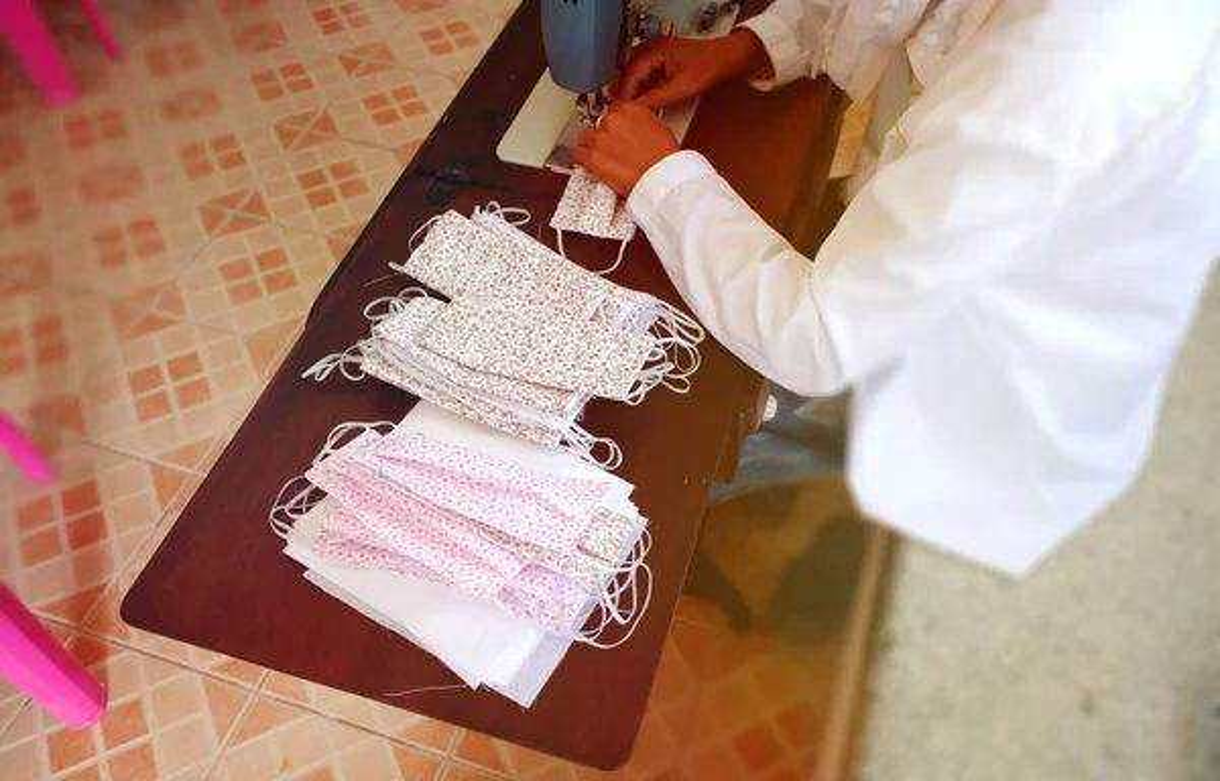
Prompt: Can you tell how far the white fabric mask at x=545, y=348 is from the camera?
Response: That's 90 centimeters.

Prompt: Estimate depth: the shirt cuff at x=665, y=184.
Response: It's 96 centimeters away.

